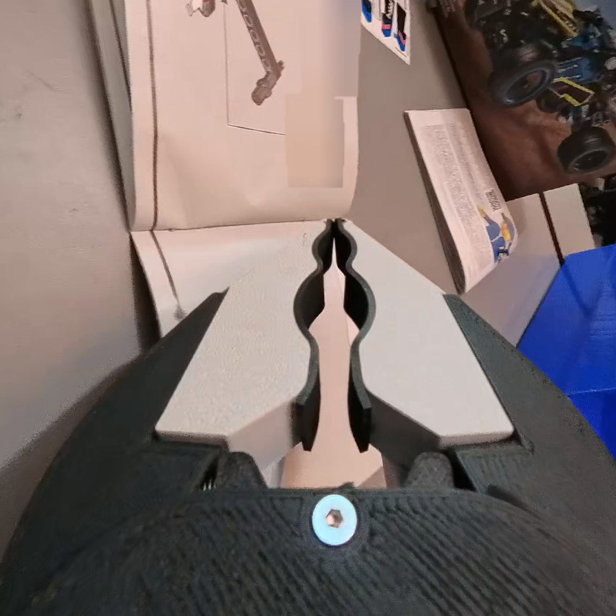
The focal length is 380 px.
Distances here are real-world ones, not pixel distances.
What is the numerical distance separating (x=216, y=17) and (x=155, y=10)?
2.4 cm

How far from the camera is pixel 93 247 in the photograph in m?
0.13

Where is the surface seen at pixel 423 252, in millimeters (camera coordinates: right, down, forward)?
(79, -38, 246)

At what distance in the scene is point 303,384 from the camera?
2.95 inches

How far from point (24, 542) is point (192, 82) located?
13.4 cm

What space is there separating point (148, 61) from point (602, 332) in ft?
1.10

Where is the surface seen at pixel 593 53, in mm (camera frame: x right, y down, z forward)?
(201, -178, 229)

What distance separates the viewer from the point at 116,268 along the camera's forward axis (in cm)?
13.1

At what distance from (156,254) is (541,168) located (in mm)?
309

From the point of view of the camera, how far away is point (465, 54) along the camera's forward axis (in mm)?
280

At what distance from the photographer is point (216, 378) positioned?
0.253 ft

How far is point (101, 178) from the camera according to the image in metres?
0.13

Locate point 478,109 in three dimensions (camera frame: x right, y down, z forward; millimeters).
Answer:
(149, -172, 297)

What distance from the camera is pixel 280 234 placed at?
170mm

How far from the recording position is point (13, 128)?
114 millimetres

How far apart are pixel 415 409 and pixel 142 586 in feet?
0.15

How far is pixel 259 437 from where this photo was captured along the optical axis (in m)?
0.07
